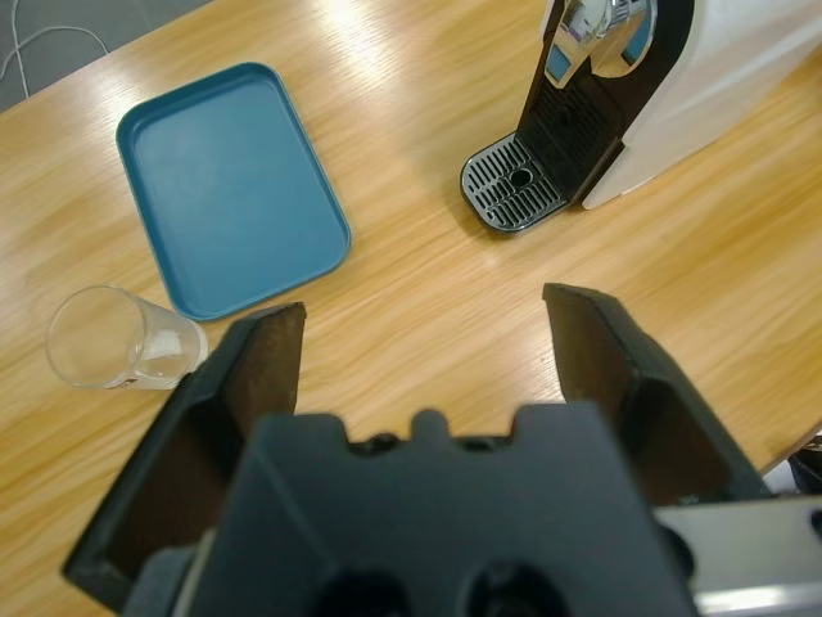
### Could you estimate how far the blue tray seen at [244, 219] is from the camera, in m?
0.360 m.

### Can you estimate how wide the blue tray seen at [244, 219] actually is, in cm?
17.2 cm.

